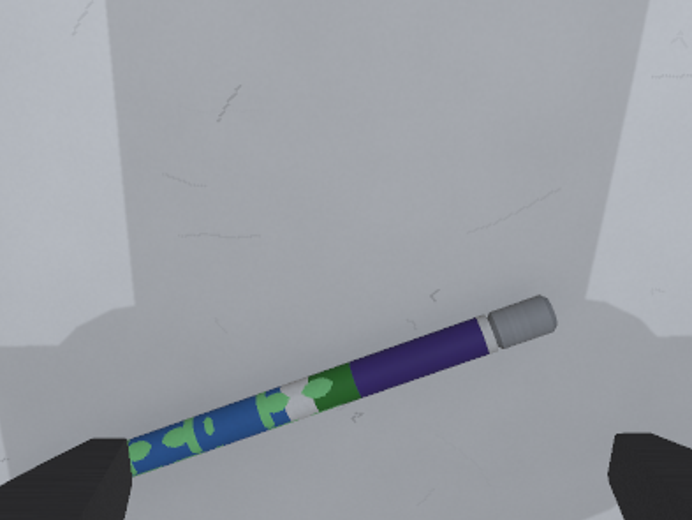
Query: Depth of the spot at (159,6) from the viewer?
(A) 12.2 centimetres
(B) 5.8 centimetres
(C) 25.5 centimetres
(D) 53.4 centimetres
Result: A
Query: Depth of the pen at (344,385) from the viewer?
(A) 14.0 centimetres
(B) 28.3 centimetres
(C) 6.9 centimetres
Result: A
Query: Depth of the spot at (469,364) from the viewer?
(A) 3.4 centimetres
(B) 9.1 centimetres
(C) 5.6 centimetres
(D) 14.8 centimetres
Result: D
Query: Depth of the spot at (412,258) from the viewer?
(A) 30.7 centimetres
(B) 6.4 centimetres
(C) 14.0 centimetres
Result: C
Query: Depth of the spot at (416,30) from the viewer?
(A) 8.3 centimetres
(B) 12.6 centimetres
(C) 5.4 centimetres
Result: B
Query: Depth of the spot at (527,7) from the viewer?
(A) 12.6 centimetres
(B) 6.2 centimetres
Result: A
